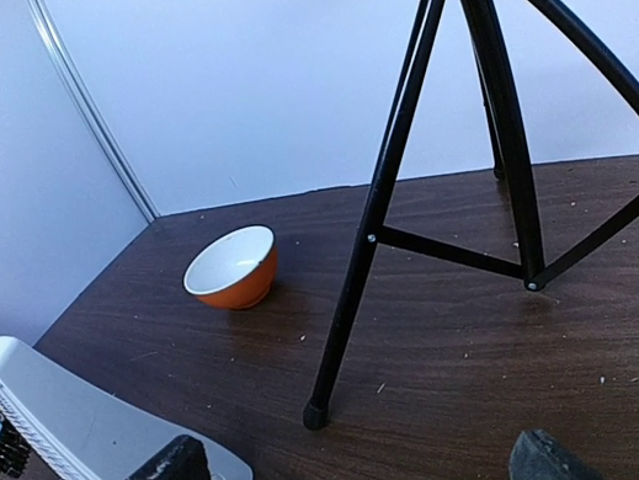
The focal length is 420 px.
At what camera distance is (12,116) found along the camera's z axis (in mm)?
680

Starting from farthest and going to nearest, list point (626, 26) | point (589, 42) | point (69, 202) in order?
point (69, 202) > point (626, 26) > point (589, 42)

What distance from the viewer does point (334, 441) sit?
0.285 metres

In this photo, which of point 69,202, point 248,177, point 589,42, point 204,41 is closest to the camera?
point 589,42

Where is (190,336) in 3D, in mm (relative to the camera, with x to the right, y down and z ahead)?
(-155, 114, 474)

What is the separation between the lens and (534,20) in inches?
14.78

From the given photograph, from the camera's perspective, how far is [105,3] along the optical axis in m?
0.627

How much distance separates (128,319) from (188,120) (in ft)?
1.193

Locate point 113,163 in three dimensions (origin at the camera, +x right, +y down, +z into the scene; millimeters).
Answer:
(-475, -174, 875)

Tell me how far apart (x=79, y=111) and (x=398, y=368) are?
34.43 inches

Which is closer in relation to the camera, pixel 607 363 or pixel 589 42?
pixel 589 42

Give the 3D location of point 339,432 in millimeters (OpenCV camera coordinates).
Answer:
(13, 144, 290)

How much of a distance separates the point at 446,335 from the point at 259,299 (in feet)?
0.731

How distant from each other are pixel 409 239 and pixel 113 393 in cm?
39.8

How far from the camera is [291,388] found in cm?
34.6

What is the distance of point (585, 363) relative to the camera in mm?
241

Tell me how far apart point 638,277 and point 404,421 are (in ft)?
0.733

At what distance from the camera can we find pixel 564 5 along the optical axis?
0.168 m

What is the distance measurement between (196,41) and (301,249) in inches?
14.94

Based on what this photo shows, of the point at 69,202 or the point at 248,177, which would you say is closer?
the point at 248,177

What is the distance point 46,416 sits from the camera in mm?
173

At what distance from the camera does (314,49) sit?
526mm
